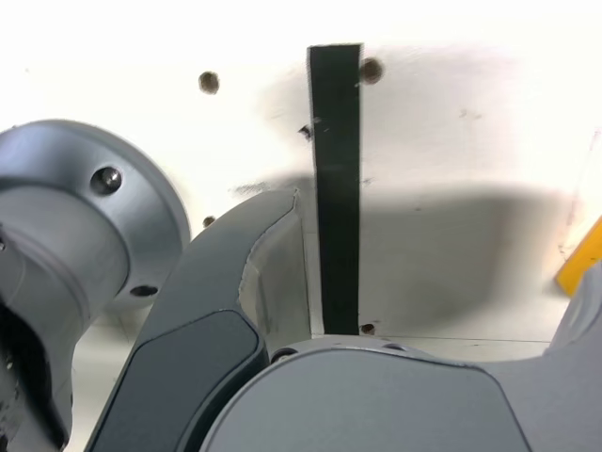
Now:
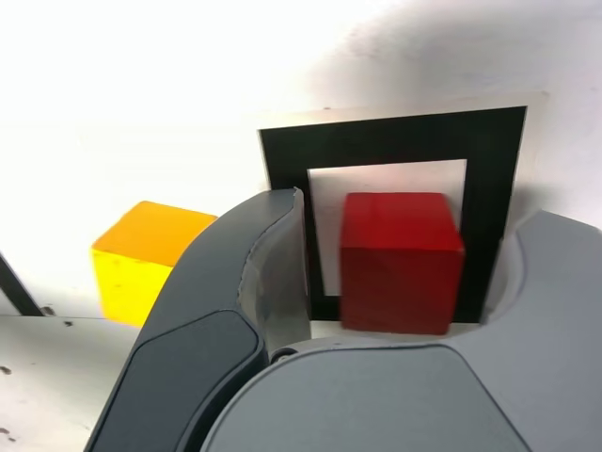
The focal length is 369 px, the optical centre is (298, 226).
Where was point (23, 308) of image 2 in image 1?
[334, 325]
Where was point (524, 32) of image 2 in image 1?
out of view
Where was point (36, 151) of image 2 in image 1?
[514, 146]
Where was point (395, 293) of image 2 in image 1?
out of view
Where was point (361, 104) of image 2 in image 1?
out of view
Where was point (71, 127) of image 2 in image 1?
[588, 122]
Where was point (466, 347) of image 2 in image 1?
on the gripper
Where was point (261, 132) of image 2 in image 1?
out of view
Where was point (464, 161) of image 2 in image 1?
out of view
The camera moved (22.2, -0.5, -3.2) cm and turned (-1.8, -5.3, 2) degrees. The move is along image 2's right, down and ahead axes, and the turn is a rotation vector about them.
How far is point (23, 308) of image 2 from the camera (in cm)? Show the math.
Match in image 1: (334, 325)
Lens distortion: small
With the camera's turn undone = (334, 325) rotated by (1.8, 5.3, -2) degrees = (372, 312)
Disparity in x = 372 - 23 = 349 px
Pixels from centre = 372 - 298 = 74 px
Depth = (focal length * move right - pixels from centre * move ahead) / disparity = (369 * 22.2 - 74 * (-3.2)) / 349 = (8191.8 - (-236.8)) / 349 = 8428.6 / 349 = 24.2 cm
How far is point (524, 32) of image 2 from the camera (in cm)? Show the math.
Match in image 1: out of view, so can't triangulate
Depth ≈ 11.5 cm
